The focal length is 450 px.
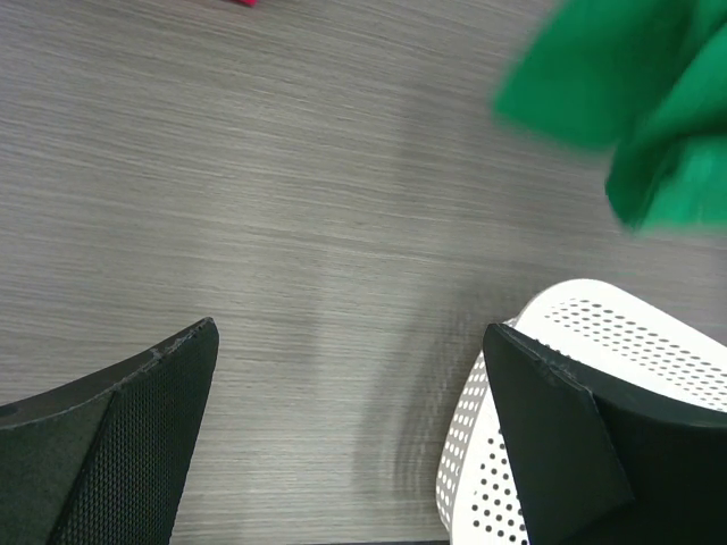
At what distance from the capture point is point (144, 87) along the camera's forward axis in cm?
33.5

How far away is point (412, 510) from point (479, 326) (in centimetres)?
15.7

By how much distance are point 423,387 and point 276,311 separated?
0.133 metres

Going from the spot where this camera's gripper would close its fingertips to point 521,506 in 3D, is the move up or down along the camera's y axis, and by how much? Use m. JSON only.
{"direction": "down", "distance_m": 0.043}

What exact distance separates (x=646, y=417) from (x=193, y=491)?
1.033ft

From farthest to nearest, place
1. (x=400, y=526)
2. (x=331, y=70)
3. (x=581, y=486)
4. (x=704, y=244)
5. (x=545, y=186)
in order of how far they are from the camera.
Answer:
(x=704, y=244) > (x=545, y=186) > (x=331, y=70) > (x=400, y=526) > (x=581, y=486)

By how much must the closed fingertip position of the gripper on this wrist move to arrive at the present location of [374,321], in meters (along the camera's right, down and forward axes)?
(0.011, 0.019, 0.210)

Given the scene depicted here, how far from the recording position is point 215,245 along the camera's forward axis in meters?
0.334

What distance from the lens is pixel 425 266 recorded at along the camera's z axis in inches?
14.90

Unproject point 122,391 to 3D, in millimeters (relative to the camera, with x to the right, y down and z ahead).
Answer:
(-47, 23, 87)

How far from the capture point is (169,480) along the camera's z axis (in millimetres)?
108

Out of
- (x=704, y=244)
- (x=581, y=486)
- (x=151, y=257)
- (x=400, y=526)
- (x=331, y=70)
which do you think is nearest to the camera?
(x=581, y=486)

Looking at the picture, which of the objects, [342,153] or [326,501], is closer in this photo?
[326,501]

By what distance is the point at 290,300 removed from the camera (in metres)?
0.343

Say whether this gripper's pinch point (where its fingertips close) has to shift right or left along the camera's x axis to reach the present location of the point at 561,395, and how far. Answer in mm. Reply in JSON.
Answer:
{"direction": "right", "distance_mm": 45}

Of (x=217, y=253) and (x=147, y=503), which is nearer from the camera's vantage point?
(x=147, y=503)

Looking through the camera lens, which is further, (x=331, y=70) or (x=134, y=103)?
(x=331, y=70)

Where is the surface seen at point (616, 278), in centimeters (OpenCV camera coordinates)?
(24.6, 0.4, 43.2)

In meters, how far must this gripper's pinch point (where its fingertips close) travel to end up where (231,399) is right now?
0.208

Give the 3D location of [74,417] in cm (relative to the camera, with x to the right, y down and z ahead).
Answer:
(-4.7, 2.3, 7.2)

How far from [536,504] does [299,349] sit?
0.823ft

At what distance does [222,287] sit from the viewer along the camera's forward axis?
1.084 feet

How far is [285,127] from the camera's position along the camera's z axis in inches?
14.24

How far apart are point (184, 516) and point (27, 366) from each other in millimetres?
144

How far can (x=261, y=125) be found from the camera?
1.170ft

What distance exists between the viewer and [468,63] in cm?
42.1

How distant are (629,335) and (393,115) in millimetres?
273
